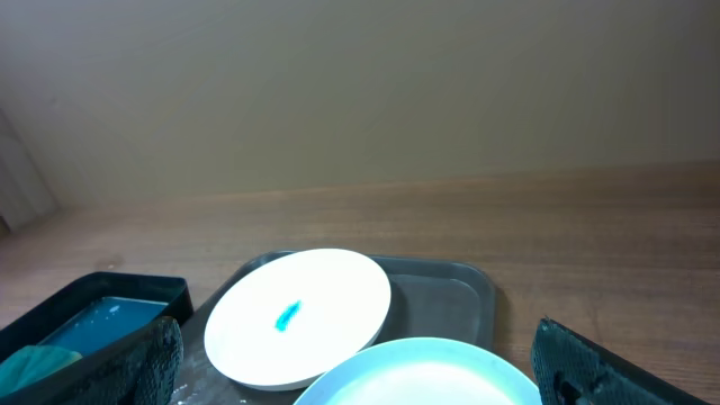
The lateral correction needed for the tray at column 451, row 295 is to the right.
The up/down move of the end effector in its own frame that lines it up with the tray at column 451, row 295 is 164 millimetres down.
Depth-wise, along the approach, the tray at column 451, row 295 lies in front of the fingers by 219 millimetres.
